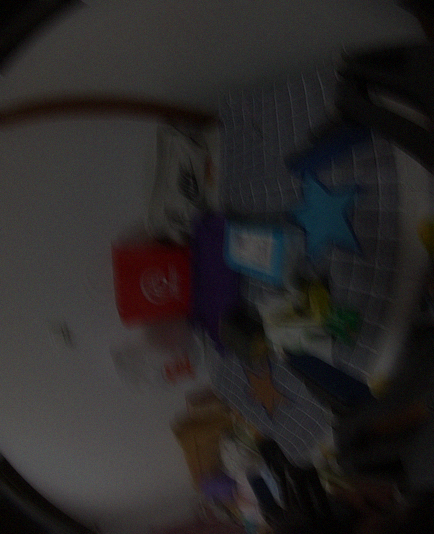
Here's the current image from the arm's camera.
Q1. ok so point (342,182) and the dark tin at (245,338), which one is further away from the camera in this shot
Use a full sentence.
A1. Depth comparison of point (342,182) and the dark tin at (245,338): the farther is the dark tin at (245,338).

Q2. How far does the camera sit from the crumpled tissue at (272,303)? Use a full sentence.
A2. By my estimate, the crumpled tissue at (272,303) is 13.4 inches from the camera.

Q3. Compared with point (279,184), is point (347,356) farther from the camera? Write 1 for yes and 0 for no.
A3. 0

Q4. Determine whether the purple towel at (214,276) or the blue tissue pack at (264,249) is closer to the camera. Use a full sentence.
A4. Of the purple towel at (214,276) and the blue tissue pack at (264,249), nearest the camera position is the blue tissue pack.

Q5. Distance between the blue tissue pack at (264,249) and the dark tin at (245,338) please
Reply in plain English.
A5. Straight-line distance, the blue tissue pack at (264,249) to the dark tin at (245,338): 7.4 inches.

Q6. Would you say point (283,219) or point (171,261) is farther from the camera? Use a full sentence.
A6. Of point (283,219) and point (171,261), the one sitting further away is point (171,261).

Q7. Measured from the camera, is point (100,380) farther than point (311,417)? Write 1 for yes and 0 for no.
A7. 1

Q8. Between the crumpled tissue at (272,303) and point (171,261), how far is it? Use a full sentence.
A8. The vector from point (171,261) to the crumpled tissue at (272,303) has a length of 14.9 inches.

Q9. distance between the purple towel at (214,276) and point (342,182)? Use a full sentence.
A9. distance from the purple towel at (214,276) to point (342,182) is roughly 17.1 inches

